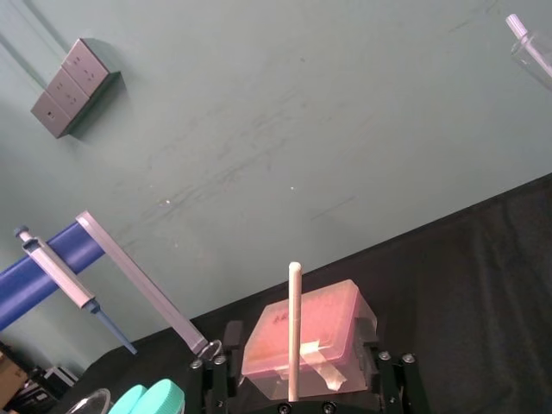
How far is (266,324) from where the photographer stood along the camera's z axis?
0.355 meters

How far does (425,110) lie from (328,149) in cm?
19.6

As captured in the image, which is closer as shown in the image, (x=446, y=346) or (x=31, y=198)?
(x=446, y=346)

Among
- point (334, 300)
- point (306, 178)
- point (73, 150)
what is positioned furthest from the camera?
point (73, 150)

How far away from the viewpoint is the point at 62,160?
3.047 ft

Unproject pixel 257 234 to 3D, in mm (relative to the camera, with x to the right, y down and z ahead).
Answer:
(-56, 55, 865)

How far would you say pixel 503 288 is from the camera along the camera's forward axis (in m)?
0.281

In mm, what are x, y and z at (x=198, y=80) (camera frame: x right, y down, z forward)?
(-169, -277, 711)

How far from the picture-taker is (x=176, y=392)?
0.219 metres

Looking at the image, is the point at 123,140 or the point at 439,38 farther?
the point at 123,140

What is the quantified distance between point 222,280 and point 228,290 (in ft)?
0.122

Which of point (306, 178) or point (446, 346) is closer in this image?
point (446, 346)

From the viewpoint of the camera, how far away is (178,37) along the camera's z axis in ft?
2.224

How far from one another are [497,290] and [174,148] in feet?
2.349

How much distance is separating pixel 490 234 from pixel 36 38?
96.4 cm

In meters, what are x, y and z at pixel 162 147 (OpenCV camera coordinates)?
(-0.281, -0.158, 0.816)

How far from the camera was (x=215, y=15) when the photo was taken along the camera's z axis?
640mm

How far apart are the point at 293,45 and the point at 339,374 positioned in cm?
56.6

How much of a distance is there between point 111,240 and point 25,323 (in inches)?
53.54

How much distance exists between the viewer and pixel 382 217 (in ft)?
2.444

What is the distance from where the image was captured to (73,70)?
28.93 inches

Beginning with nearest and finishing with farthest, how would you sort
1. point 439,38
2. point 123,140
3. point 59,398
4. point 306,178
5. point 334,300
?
point 334,300, point 439,38, point 306,178, point 123,140, point 59,398

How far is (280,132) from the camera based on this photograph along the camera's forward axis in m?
0.716
